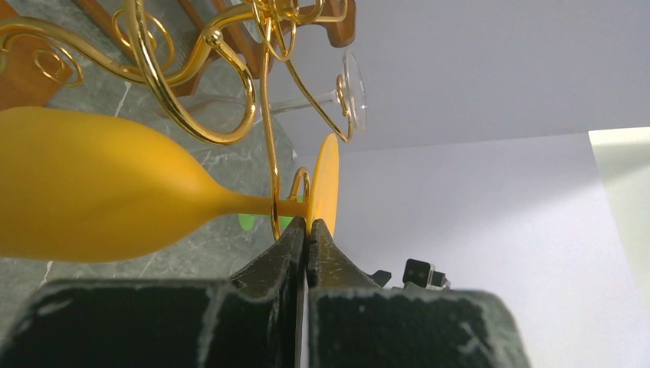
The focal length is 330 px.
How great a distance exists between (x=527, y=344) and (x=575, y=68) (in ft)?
2.08

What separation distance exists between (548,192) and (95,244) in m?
1.02

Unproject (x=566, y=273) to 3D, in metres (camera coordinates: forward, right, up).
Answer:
(0.788, 0.583, -0.210)

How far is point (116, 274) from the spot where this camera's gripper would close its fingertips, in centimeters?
40.2

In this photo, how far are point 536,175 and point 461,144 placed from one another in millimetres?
219

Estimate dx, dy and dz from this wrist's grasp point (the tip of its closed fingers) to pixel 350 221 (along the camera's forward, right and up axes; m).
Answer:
(0.840, 0.086, -0.089)

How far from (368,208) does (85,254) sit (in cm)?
87.8

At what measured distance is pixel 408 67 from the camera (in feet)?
2.55

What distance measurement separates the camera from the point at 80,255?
0.15 metres

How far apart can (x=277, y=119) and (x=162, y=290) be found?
3.211 ft

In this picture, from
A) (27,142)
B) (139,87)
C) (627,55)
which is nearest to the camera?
(27,142)

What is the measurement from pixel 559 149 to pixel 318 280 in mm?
1086

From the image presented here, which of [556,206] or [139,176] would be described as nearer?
[139,176]

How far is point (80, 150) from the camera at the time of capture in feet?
0.45

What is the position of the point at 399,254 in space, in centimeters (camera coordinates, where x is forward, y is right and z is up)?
(90.9, 20.8, -18.7)

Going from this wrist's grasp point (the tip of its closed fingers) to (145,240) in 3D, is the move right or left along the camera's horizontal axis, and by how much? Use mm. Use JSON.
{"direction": "left", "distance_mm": 78}

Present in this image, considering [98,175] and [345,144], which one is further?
[345,144]

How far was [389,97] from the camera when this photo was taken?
0.86m

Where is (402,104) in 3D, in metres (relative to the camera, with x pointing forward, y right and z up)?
(0.885, 0.209, 0.218)

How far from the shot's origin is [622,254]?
30.67 inches

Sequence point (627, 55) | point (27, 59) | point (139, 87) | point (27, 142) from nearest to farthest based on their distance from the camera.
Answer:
1. point (27, 142)
2. point (27, 59)
3. point (139, 87)
4. point (627, 55)

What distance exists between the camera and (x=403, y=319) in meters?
0.03

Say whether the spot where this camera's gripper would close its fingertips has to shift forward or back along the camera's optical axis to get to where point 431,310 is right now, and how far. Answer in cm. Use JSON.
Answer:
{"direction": "back", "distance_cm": 11.7}

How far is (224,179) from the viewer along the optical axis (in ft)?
2.27

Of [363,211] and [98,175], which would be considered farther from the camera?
[363,211]

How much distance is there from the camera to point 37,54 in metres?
0.34

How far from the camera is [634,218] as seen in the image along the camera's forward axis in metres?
0.86
